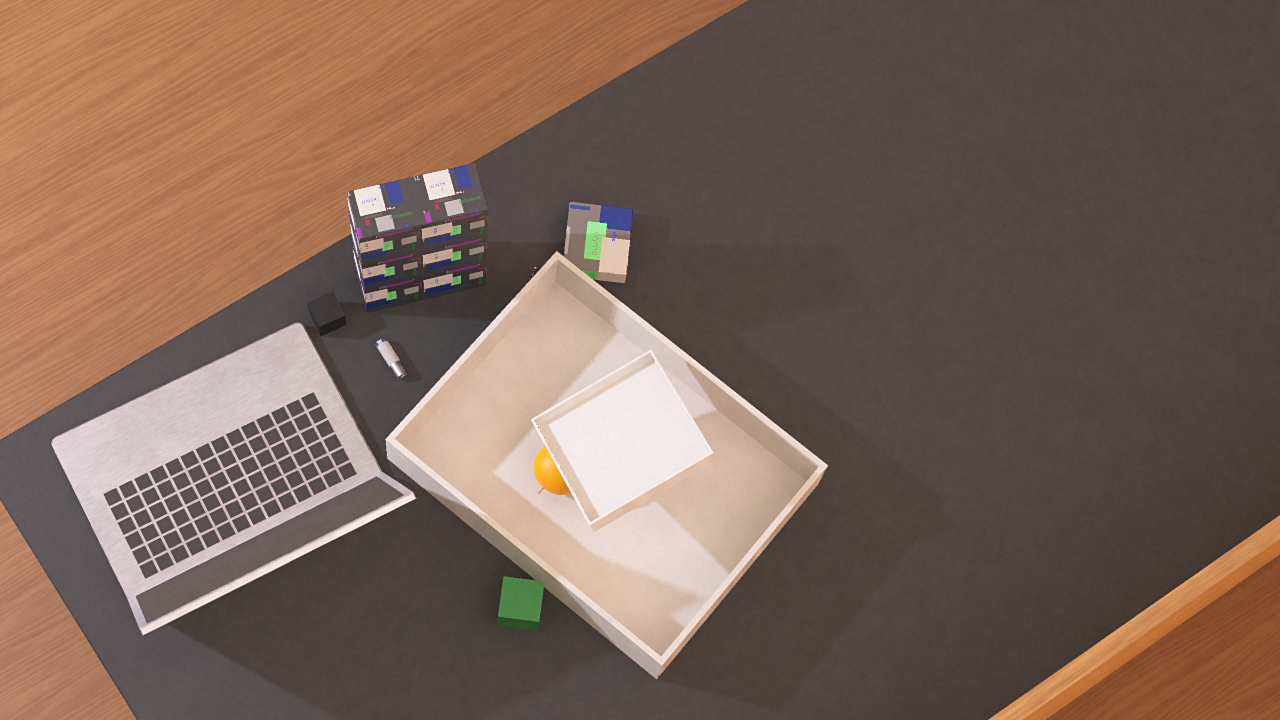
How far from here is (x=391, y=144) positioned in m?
3.581

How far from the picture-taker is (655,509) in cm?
271.3

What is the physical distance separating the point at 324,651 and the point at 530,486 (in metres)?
0.300

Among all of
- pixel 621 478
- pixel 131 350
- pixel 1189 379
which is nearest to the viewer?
pixel 621 478

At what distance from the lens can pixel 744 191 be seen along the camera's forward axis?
2857mm

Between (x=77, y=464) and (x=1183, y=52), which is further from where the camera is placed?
(x=1183, y=52)

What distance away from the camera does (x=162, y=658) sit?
8.591 feet

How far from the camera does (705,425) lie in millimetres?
2751

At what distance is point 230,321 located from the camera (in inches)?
108.44

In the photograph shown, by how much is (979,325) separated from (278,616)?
2.934 ft

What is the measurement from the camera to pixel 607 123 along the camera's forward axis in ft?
9.427

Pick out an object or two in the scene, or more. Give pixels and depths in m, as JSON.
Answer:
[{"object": "battery", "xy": [391, 358], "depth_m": 2.739}, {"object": "tray", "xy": [623, 440], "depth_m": 2.645}]

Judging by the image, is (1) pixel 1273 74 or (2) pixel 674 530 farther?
(1) pixel 1273 74

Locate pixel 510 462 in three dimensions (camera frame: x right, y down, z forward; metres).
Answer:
(-0.149, 0.118, 2.719)

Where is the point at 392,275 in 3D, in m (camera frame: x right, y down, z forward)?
(-0.281, -0.096, 2.679)

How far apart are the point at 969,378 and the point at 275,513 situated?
829mm

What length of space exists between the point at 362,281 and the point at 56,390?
2.952 feet

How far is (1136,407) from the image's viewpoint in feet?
9.191
